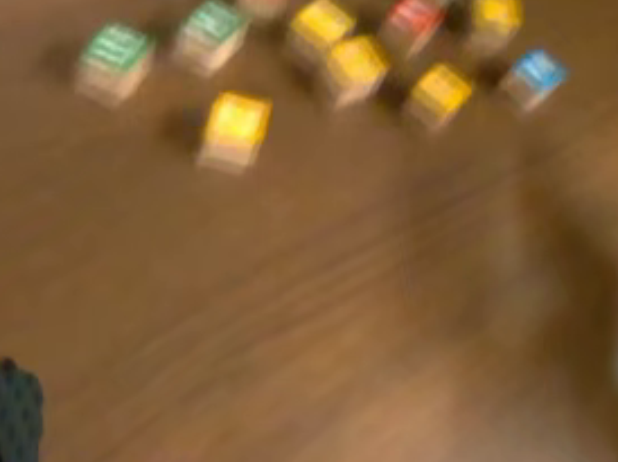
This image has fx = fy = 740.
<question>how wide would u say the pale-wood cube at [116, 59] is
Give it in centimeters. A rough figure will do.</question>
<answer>roughly 4 cm</answer>
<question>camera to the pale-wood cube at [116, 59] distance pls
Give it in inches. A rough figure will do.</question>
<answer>roughly 18 in</answer>
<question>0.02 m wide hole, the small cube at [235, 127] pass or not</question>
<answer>nope</answer>
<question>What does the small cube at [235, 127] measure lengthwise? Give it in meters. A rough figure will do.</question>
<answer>roughly 0.05 m</answer>
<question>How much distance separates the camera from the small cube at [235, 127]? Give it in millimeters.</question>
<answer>roughly 453 mm</answer>
